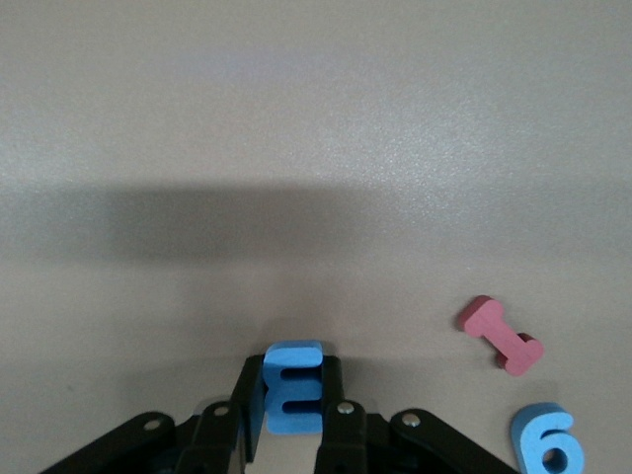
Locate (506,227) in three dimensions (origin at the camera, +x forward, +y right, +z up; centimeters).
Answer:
(15.0, 7.4, 0.4)

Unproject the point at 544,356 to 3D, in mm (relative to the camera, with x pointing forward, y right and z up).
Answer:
(156, 93, -49)

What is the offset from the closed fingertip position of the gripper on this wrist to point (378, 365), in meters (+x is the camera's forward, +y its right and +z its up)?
(-0.008, 0.036, 0.008)

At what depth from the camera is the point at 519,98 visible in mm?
145

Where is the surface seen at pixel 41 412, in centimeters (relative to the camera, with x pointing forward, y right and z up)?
(15.7, -11.4, -7.2)

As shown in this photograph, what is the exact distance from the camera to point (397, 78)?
14.4 cm

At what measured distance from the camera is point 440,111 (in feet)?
0.476

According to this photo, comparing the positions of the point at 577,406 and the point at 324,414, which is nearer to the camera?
the point at 324,414

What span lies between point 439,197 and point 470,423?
95 mm

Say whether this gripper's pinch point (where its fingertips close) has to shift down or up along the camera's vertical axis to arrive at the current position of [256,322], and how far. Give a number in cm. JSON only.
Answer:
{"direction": "up", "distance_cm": 2.6}

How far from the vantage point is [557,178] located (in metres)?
0.148

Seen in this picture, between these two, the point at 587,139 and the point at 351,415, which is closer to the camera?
the point at 351,415

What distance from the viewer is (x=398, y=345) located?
155mm

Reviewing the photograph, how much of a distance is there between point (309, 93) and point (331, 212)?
4.6 centimetres

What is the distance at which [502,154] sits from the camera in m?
0.147

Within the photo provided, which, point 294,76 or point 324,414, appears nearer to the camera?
point 324,414

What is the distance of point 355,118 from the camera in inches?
5.72

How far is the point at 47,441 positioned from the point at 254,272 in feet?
0.372

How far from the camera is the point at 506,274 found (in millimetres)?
152

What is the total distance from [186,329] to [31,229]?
0.072 meters

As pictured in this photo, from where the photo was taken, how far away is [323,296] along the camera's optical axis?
15.3cm

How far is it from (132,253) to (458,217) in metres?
0.129

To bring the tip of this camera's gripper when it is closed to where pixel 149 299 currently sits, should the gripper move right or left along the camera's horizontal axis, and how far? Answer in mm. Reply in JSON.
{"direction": "left", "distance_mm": 57}

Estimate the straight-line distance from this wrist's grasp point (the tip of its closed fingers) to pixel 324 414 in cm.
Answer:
4.4

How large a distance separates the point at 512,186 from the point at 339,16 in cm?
9.2
